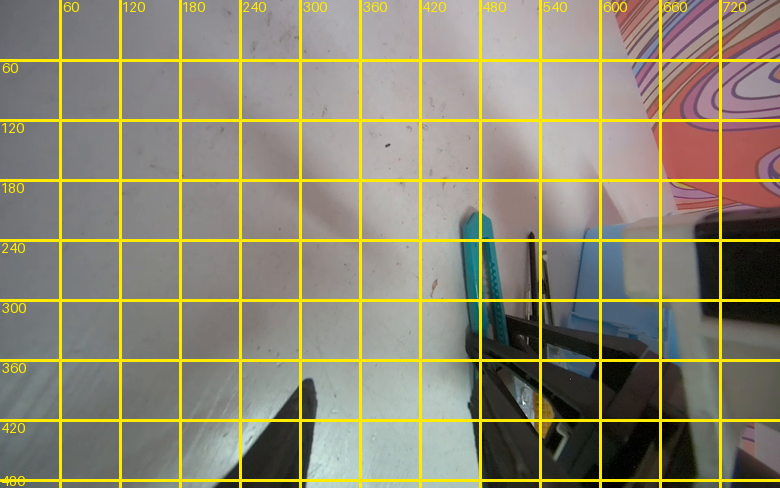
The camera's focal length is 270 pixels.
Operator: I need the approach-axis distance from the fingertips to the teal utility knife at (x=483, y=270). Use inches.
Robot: Approximately 3.9 inches
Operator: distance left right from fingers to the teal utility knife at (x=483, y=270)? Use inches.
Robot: Right 2.6 inches
